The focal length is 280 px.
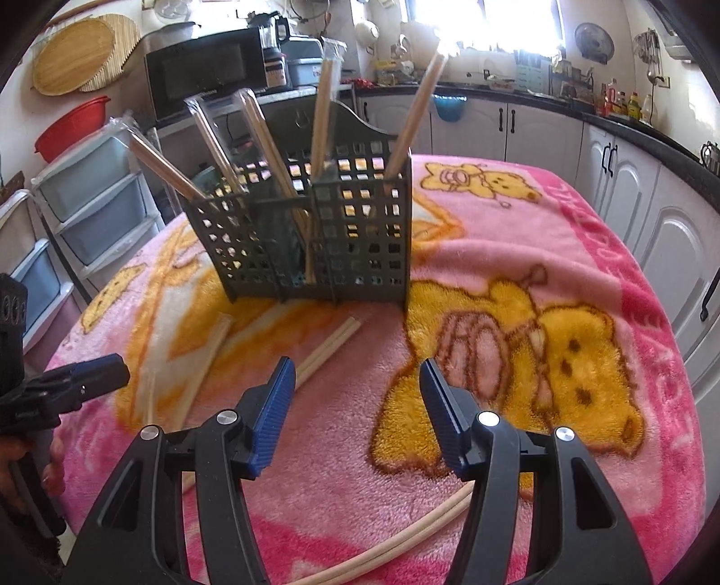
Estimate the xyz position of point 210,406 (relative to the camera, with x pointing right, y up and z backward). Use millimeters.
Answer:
(-106, -80, -169)

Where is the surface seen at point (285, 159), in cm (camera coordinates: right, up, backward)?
(-6.3, 12.1, -21.8)

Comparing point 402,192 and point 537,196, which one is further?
point 537,196

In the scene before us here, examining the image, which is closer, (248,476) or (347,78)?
(248,476)

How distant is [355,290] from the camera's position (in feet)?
0.728

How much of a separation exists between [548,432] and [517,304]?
0.374ft

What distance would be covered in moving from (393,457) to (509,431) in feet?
0.293

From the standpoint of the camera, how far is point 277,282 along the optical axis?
22.8 cm

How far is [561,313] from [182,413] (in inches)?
12.36

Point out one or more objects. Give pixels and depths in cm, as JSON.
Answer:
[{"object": "caddy", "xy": [319, 236], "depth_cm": 18.9}]

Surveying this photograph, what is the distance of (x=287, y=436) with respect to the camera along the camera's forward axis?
0.495 feet

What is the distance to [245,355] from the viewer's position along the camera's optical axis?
202 mm

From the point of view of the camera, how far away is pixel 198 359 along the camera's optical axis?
0.202 m

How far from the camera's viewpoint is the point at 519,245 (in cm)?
24.8

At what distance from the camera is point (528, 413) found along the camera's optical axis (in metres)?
0.139

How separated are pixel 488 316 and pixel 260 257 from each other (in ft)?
0.620

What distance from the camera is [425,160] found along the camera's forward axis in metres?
0.516

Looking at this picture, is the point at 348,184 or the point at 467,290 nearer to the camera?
the point at 348,184
